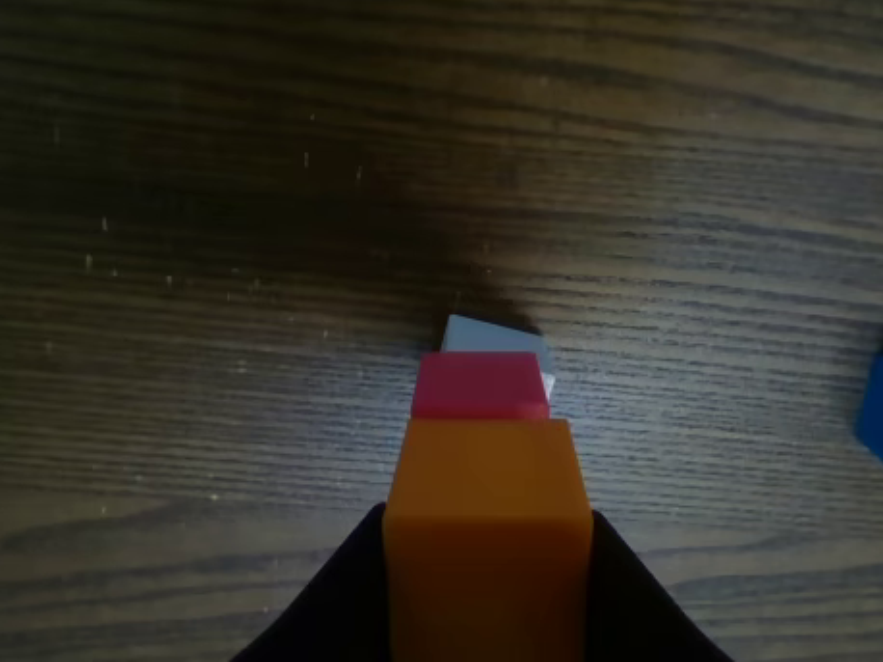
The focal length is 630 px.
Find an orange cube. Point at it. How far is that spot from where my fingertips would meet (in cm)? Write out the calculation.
Where the fingertips would meet: at (481, 547), depth ~ 9.6 cm
Orange cube: at (486, 520), depth ~ 7.9 cm
Forward = object depth - fingertip depth = 7.9 - 9.6 = -1.7 cm
Right of the fingertips ~ 0.1 cm
Down from the fingertips ~ -1.0 cm
Straight-line distance = sqrt(forward**2 + right**2 + down**2) = sqrt((-1.7)**2 + 0.1**2 + (-1.0)**2) = 2.0 cm
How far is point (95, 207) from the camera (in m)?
0.155
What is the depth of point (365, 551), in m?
0.083
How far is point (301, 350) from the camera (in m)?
0.167
